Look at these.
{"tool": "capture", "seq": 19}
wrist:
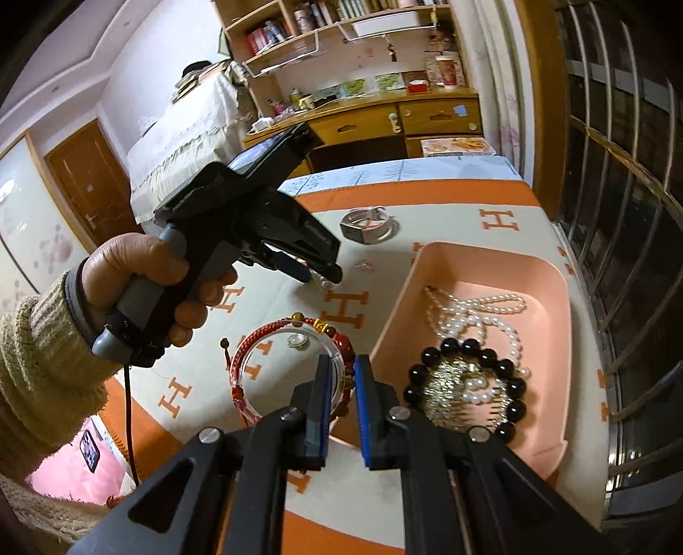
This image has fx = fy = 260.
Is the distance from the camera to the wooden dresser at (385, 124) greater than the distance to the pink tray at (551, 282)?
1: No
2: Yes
2: Yes

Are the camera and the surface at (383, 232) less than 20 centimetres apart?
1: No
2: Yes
1: No

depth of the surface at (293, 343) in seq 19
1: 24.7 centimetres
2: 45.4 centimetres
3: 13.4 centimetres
1: 24.7 centimetres

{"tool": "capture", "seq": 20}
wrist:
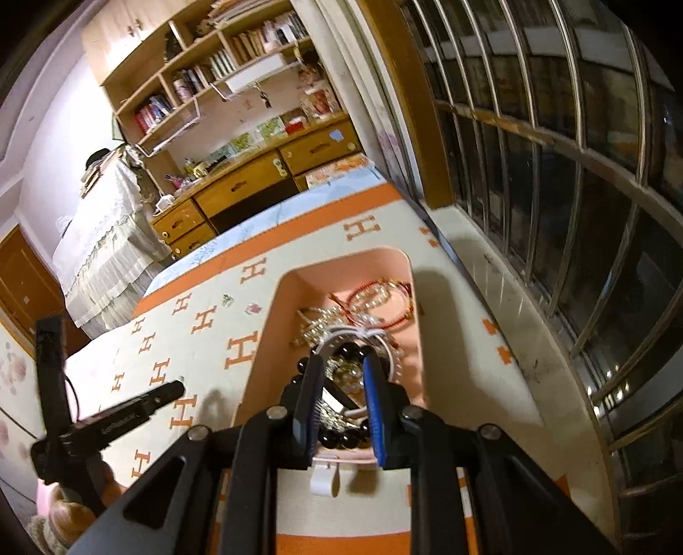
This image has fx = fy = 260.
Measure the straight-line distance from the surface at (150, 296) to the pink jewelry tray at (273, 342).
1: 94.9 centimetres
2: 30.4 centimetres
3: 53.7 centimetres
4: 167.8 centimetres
3: 53.7 centimetres

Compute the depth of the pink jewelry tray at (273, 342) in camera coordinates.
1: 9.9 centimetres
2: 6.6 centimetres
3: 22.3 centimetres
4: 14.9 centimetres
3: 22.3 centimetres

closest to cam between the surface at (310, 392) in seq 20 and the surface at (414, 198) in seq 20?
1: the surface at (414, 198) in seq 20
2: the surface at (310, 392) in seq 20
2: the surface at (310, 392) in seq 20

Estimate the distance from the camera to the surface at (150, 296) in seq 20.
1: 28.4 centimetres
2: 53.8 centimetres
2: 53.8 centimetres

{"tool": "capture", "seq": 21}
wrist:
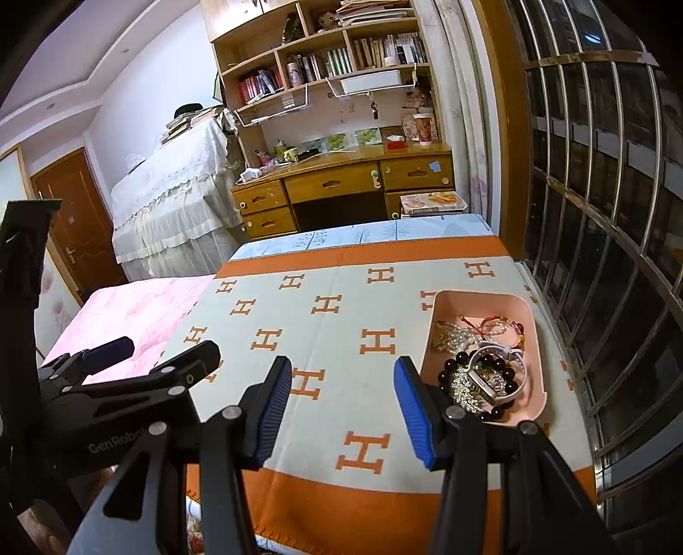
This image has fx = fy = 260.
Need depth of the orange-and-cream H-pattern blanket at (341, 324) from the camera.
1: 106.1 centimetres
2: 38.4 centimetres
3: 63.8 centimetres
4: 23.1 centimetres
2: 38.4 centimetres

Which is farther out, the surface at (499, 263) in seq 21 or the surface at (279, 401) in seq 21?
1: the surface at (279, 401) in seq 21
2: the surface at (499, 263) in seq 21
2: the surface at (499, 263) in seq 21

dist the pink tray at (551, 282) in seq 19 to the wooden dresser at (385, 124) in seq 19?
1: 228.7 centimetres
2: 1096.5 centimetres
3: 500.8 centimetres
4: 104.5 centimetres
4: 104.5 centimetres

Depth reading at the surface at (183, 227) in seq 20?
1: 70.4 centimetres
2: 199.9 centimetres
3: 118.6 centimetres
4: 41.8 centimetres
3: 118.6 centimetres

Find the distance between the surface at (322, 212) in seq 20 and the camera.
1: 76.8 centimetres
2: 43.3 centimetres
2: 43.3 centimetres

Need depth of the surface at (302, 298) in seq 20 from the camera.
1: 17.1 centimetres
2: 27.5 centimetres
2: 27.5 centimetres

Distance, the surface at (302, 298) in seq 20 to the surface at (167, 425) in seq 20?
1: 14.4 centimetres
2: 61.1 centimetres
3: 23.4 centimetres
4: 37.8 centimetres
3: 23.4 centimetres

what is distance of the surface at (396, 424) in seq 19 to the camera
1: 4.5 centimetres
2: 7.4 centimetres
2: 7.4 centimetres

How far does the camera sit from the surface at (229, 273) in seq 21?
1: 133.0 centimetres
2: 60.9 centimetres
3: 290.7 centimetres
2: 60.9 centimetres

